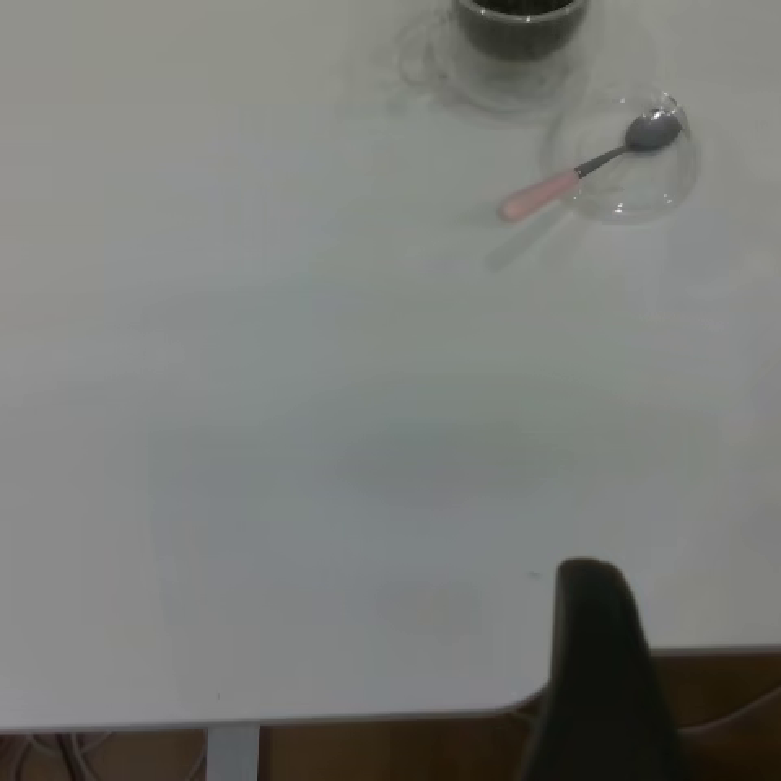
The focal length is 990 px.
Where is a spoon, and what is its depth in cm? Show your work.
Pixel: (653, 130)
Endpoints: (500, 208), (677, 119)
Apparent size = √((677 − 500)² + (208 − 119)²) = 198 px
Actual size ≈ 11.9 cm
Distance from the camera = focal length × actual size ÷ apparent size = 990 × 11.9 ÷ 198 = 59.5 cm
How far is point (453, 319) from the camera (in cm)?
53.3
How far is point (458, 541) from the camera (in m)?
0.479
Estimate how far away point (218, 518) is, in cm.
48.6
